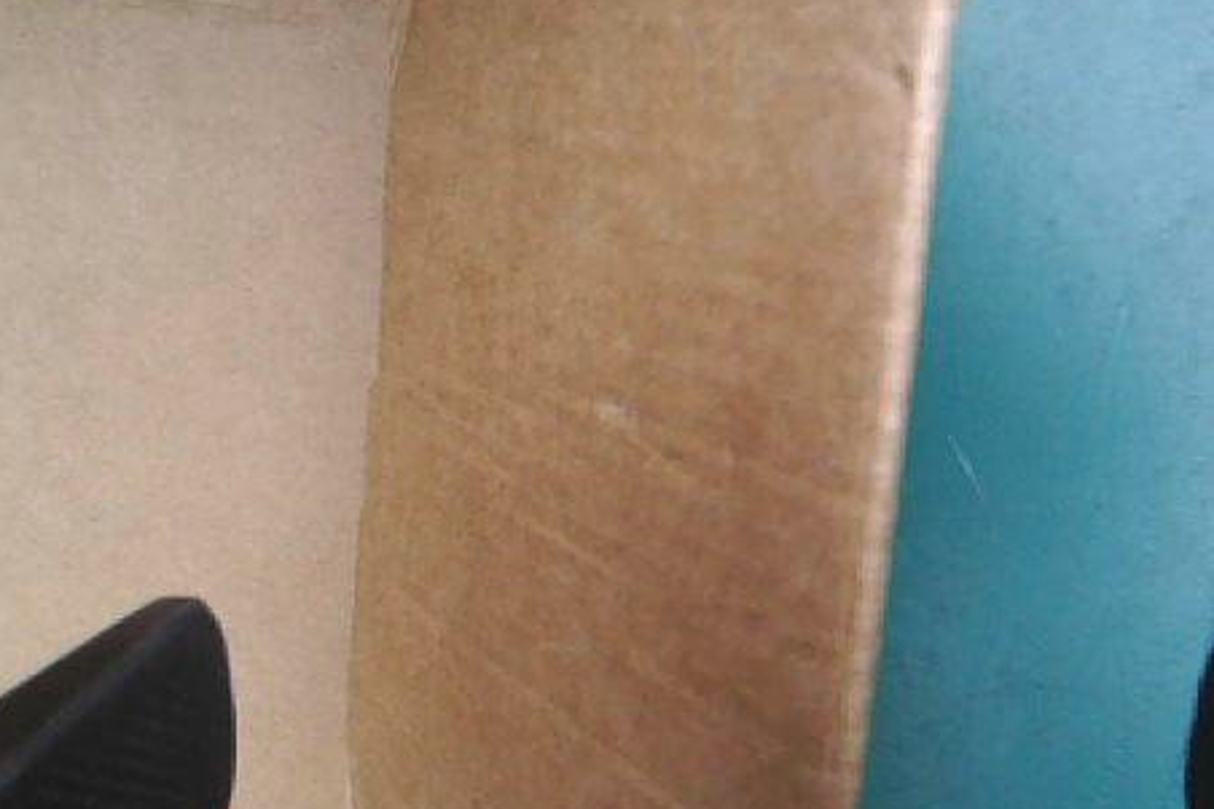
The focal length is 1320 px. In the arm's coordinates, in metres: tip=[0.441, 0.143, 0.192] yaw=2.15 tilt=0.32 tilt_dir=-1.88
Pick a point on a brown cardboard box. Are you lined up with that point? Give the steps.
Brown cardboard box: pixel (79, 345)
Where the gripper would land: (836, 471)
Gap right in the image ≈ -0.141 m
Gap up in the image ≈ 0.016 m
Image right, in the arm's axes = (cos(yaw), sin(yaw)) = (cos(2.15), sin(2.15)) = (-0.547, 0.837)
Image up, in the arm's axes = (-sin(yaw), cos(yaw)) = (-0.837, -0.547)
Move = gap right × image right + gap up × image up = -0.141 × (-0.547, 0.837) + 0.016 × (-0.837, -0.547) = (0.064, -0.127) m
Goal = tip + move = (0.441, 0.143) + (0.064, -0.127) = (0.505, 0.016) m
Distance to move = √(0.064² + (-0.127)²) = 0.142 m
Lined up (within 0.02 m)? 0.142 ≥ 0.02, so no
